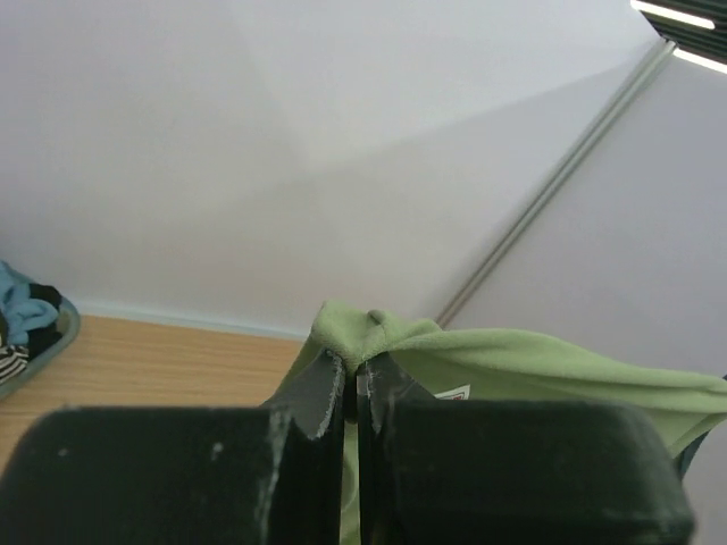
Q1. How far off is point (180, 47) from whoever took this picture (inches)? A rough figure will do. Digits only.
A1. 24

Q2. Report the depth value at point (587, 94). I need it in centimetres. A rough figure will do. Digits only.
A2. 92

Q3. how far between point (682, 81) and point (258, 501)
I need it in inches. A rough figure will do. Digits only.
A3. 43

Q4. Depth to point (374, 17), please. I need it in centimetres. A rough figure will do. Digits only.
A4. 68

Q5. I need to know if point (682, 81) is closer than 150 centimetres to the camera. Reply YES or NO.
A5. YES

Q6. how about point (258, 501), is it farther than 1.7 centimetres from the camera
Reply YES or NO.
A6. YES

